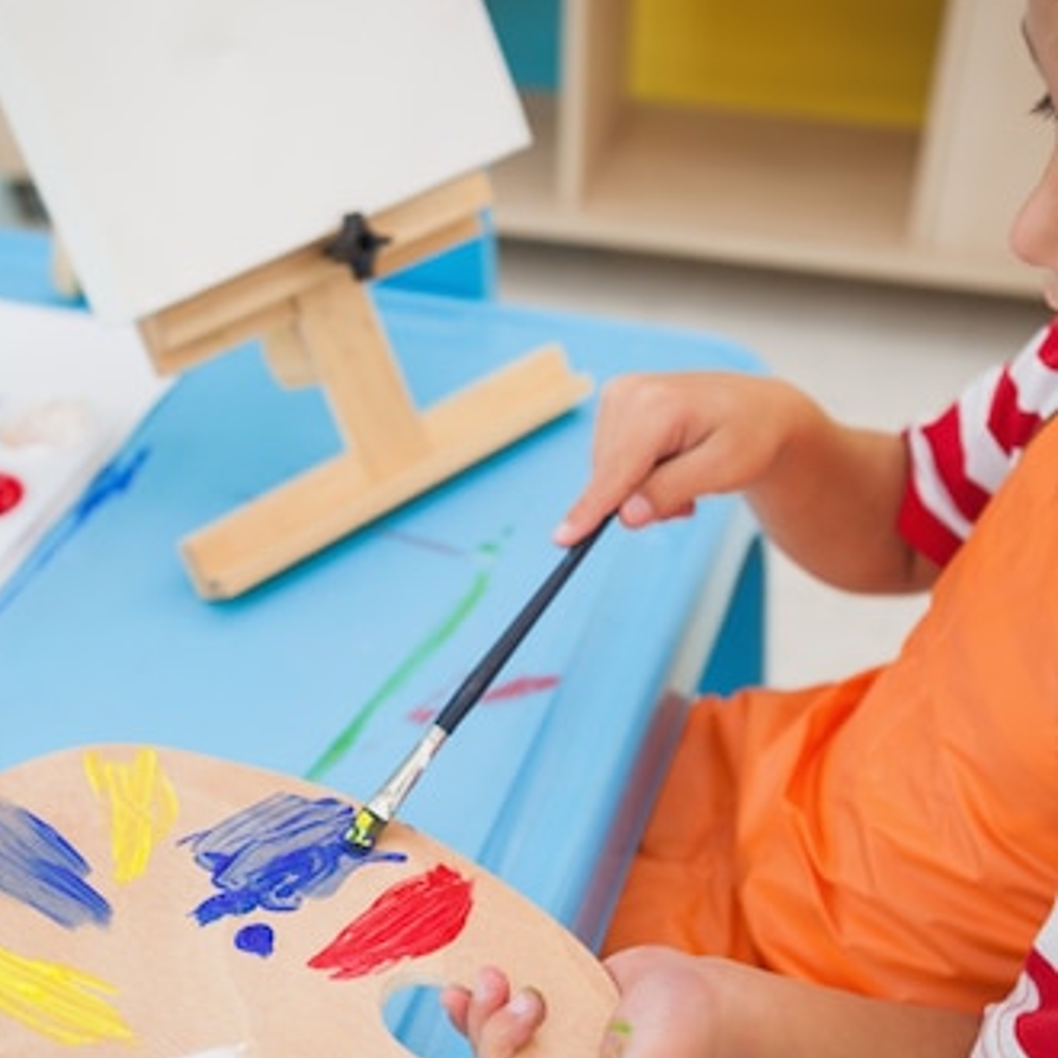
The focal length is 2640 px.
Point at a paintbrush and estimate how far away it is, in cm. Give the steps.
Position in the image: (460, 703)
Endpoints: (351, 848), (607, 520)
Span in pixels = √((607 − 351)² + (848 − 520)²) = 416 px
True span ≈ 14.4 cm
Depth = focal length × true span ÷ span in pixels = 2640 × 14.4 ÷ 416 = 91.4 cm
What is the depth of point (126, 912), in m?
0.869
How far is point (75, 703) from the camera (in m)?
1.040
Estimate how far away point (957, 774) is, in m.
0.954
